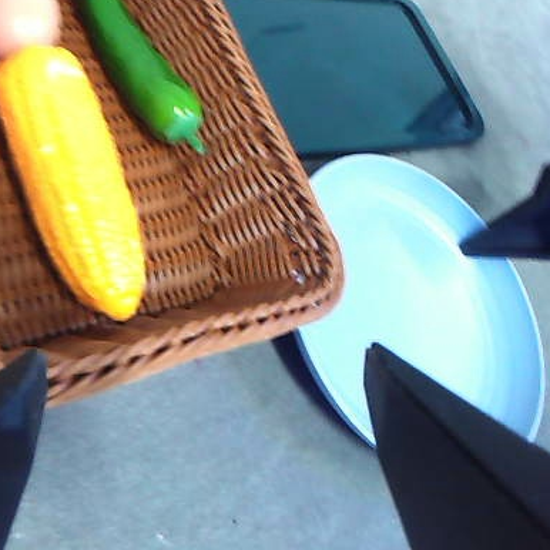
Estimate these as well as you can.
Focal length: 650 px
Could you check whether the corn seen at (73, 171) is right or left of the gripper in this image?
A) left
B) right
A
If the gripper travels 40cm the way it's pointing, do its fingertips pass the point level with the basket seen at (284, 238)?
A) Yes
B) No
A
Considering only the image, should the basket seen at (284, 238) be slid left or right to align with the gripper?
A) right
B) left
B
would the gripper's fingertips end up beyond the corn seen at (73, 171) after going 8.5cm forward?
A) No
B) Yes
A
